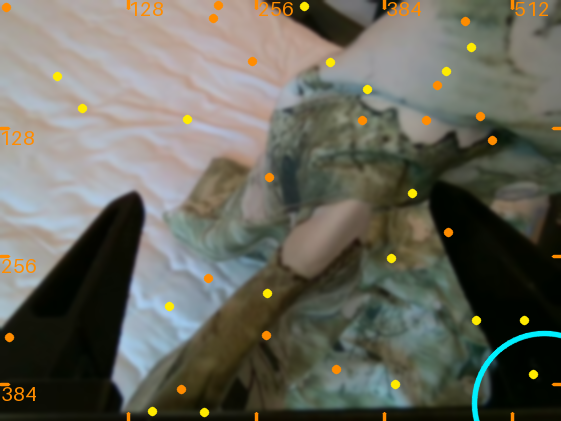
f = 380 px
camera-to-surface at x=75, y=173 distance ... 0.517 m
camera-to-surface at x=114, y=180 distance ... 0.522 m
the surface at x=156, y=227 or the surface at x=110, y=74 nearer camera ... the surface at x=156, y=227
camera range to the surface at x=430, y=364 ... 0.465 m
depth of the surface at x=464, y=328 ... 0.488 m
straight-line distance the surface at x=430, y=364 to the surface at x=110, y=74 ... 0.621 m
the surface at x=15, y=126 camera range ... 0.531 m
